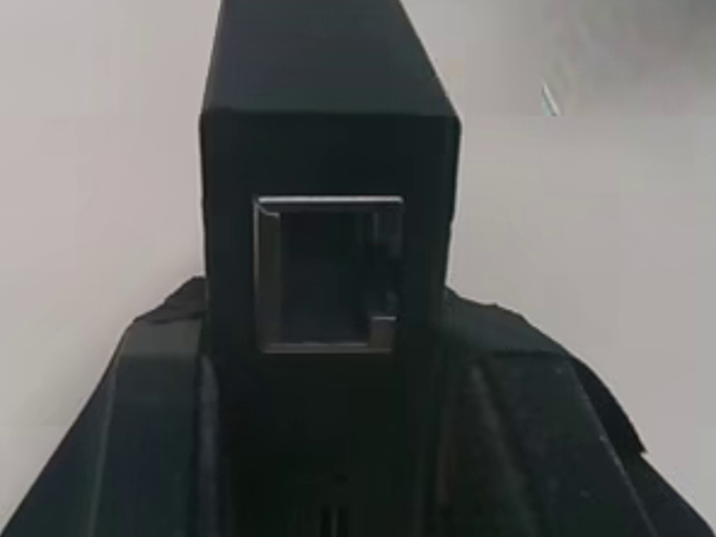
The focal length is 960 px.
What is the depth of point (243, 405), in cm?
8.2
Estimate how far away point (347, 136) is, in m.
0.074
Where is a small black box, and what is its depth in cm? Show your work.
Pixel: (325, 122)
Endpoints: (209, 310), (439, 310)
Apparent size = 439 - 209 = 230 px
True size ≈ 1.9 cm
Depth = focal length * true size / apparent size = 960 * 1.9 / 230 = 7.9 cm
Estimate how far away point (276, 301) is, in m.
0.079
